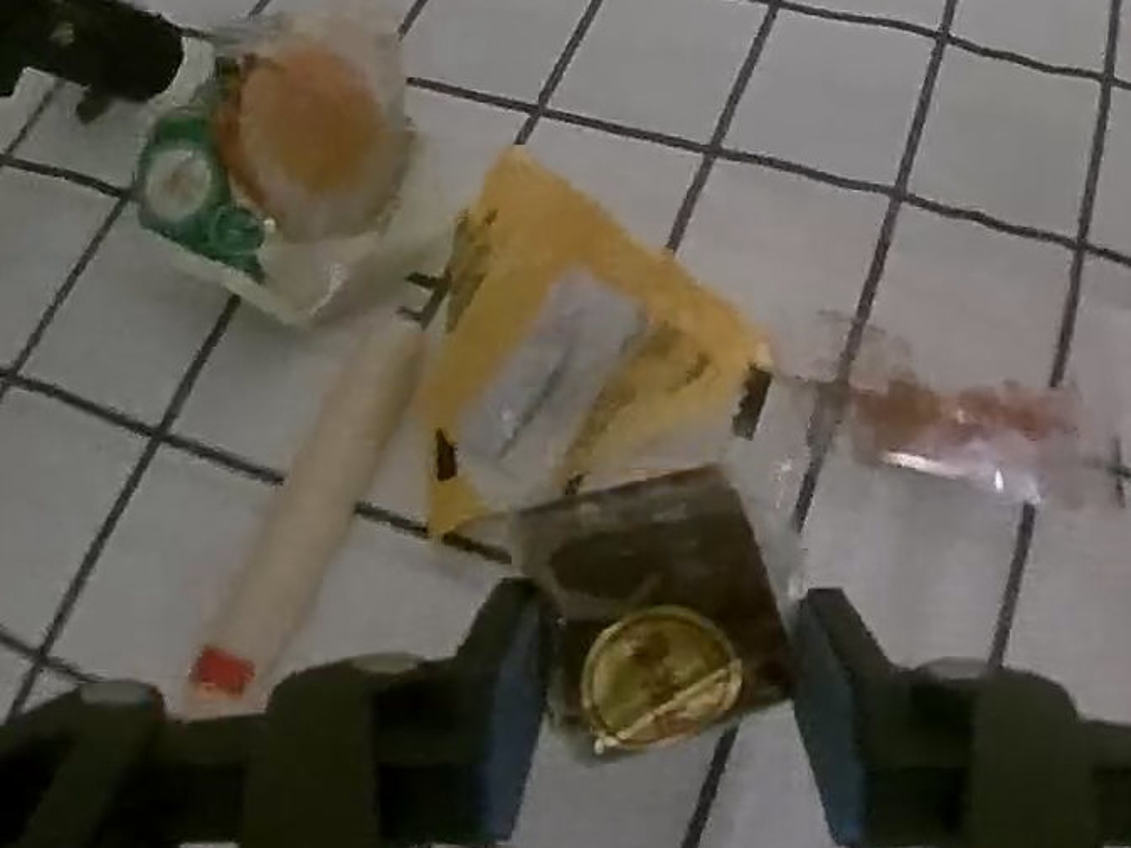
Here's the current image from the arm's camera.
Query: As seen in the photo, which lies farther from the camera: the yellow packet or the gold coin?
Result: The yellow packet
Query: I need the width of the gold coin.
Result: 18mm
